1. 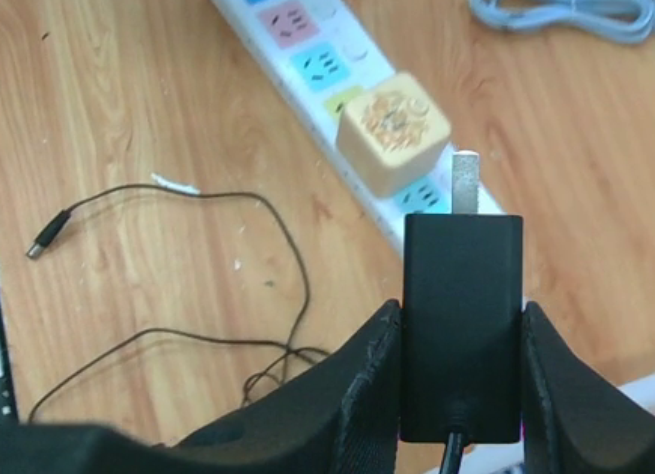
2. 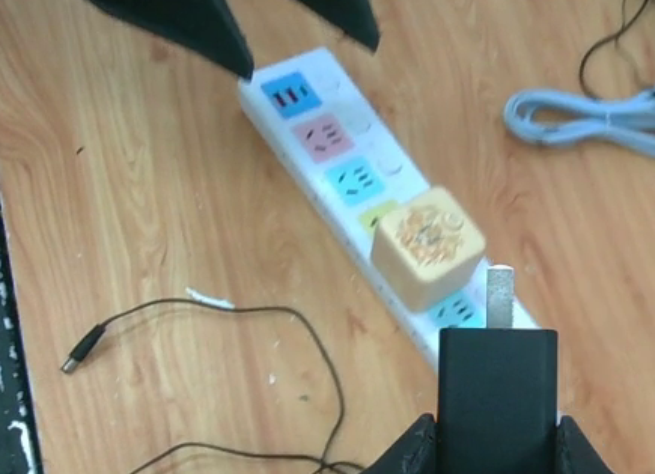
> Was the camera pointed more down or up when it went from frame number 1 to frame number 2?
Up.
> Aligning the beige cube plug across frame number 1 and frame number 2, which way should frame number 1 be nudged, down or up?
Down.
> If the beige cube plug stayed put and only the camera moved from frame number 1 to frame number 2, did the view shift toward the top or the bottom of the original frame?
The top.
